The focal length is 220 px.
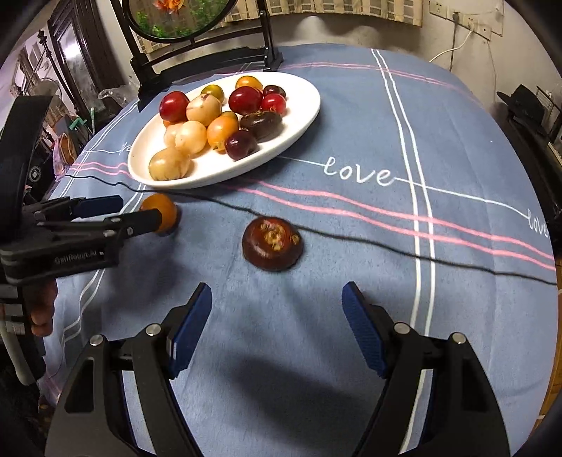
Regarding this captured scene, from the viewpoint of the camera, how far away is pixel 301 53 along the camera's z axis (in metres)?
0.385

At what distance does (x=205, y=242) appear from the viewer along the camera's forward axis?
17.6 cm

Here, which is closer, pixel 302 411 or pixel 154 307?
pixel 302 411

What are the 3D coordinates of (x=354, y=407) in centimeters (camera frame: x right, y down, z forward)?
(4.8, 11.1, 9.5)

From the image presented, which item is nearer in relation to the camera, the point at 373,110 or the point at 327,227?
the point at 327,227

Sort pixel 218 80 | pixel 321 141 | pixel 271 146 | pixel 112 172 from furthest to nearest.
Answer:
pixel 218 80 > pixel 112 172 > pixel 321 141 > pixel 271 146

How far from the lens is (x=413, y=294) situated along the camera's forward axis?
124 millimetres

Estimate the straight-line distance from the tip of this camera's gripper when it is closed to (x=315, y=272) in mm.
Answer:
32

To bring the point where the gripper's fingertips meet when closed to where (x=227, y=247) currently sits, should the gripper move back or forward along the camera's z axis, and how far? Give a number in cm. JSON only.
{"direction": "forward", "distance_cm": 4.0}

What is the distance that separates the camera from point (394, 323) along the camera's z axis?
2.93 inches

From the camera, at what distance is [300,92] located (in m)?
0.241

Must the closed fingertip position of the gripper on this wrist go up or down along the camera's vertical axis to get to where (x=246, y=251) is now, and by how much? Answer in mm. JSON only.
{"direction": "up", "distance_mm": 21}

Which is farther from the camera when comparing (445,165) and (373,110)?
(373,110)

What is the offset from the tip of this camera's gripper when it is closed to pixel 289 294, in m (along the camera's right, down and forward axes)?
(0.007, 0.008, 0.014)

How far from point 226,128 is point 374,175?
0.153 metres

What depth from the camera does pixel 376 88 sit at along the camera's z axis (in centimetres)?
25.1

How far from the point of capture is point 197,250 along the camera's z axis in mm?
174

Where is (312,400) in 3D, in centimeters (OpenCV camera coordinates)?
(2.1, 10.7, 10.3)

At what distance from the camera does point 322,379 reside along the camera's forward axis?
0.360 feet

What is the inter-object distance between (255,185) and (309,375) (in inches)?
6.35

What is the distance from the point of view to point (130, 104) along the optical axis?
0.435 m

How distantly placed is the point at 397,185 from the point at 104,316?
12.10 inches

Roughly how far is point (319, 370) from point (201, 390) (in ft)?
0.275

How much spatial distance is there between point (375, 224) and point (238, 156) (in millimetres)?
137

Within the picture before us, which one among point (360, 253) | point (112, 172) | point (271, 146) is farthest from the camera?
point (112, 172)

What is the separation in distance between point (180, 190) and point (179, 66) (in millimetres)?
412

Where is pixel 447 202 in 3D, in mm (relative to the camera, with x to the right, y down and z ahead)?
(151, -24, 148)
